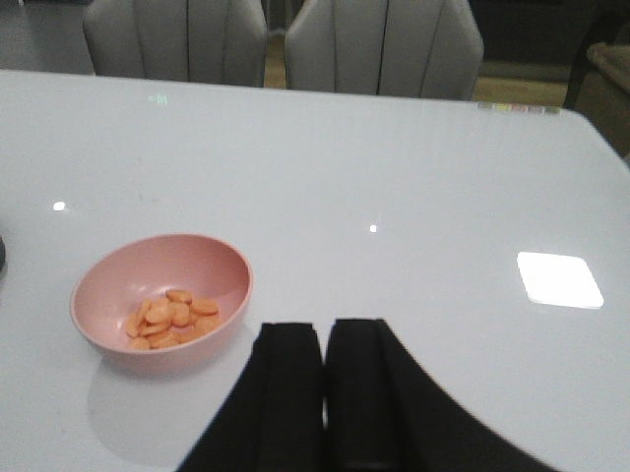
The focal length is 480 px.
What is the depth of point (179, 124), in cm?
75.2
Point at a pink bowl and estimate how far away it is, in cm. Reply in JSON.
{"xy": [200, 265], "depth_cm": 43.4}
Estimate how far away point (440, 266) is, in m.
0.494
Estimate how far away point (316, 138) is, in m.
0.725
